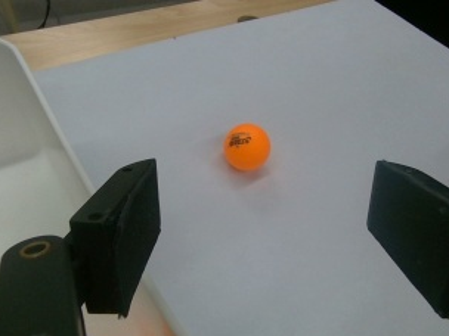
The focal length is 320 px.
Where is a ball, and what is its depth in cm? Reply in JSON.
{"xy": [247, 148], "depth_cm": 25.9}
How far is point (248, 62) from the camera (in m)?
0.39
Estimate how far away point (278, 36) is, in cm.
43.5
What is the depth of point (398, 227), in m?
0.09
